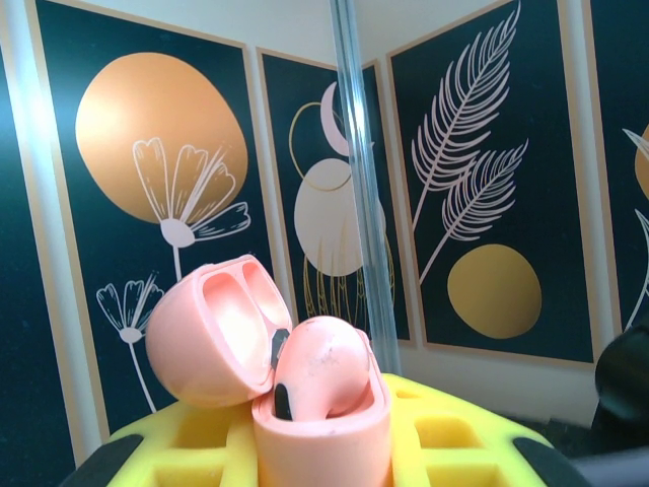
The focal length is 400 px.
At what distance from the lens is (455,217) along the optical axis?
0.784 metres

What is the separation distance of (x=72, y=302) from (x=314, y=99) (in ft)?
1.916

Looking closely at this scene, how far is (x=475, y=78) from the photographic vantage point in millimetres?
716

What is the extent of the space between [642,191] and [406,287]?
45.2 cm

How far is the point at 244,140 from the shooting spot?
27.79 inches

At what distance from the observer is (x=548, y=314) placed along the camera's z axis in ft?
2.262

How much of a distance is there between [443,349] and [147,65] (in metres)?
0.751

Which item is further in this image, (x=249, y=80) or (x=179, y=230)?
(x=249, y=80)

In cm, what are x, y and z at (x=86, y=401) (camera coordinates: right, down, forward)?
(-30.4, 20.0, 51.2)

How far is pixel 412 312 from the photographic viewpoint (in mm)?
886

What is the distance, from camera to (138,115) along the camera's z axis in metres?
0.579

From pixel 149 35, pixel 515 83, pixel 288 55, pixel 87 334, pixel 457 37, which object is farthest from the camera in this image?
pixel 288 55

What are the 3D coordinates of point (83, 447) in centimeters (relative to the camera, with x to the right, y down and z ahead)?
(-30.4, 25.7, 50.6)

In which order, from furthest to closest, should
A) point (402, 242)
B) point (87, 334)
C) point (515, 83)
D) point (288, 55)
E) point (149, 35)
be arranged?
point (402, 242) → point (288, 55) → point (515, 83) → point (149, 35) → point (87, 334)

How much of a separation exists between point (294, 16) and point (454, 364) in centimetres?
78.4

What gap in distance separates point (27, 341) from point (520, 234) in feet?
2.456

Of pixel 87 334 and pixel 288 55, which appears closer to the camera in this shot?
pixel 87 334

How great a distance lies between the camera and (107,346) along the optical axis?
1.750ft

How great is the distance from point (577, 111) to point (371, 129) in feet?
1.312

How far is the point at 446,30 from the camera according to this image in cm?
73.9

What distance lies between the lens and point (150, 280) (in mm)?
579

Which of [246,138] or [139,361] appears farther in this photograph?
[246,138]

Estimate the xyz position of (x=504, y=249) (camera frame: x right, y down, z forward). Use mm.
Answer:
(331, 6, 727)
